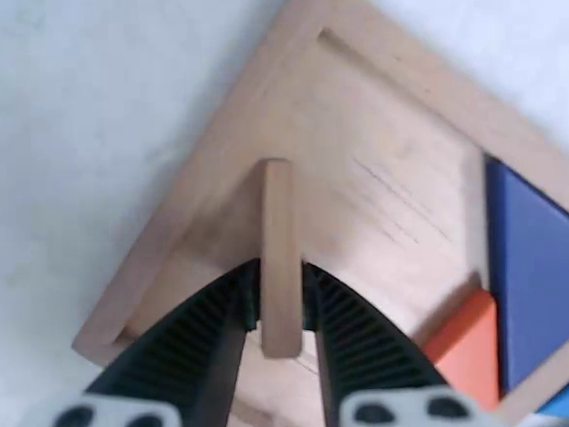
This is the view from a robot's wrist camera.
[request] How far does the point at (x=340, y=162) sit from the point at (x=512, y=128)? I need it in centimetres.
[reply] 4.0
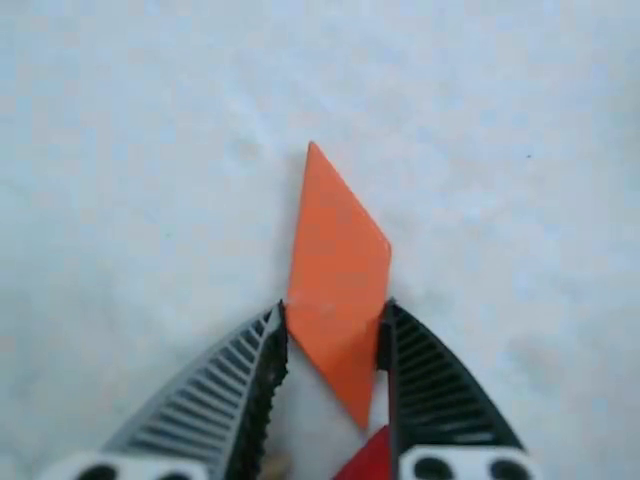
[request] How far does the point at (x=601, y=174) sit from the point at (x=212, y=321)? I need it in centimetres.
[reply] 11.0
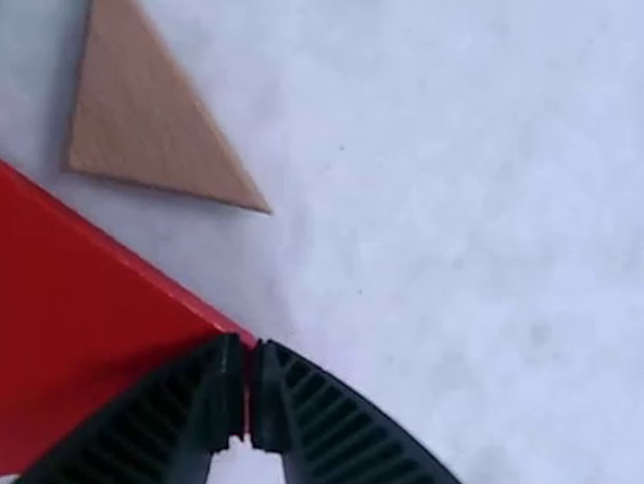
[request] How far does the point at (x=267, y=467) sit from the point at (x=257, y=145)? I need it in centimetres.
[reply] 6.1
